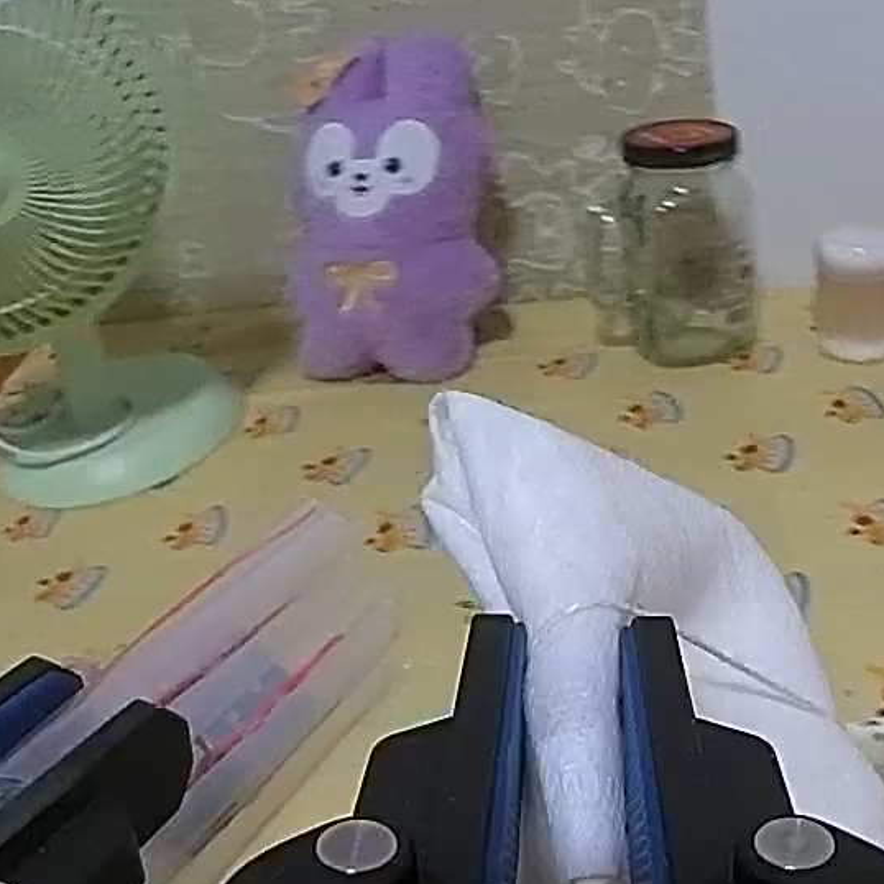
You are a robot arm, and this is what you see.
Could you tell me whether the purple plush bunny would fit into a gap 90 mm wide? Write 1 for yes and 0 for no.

0

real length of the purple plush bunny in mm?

It's 223 mm long.

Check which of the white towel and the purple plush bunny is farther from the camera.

The purple plush bunny is farther.

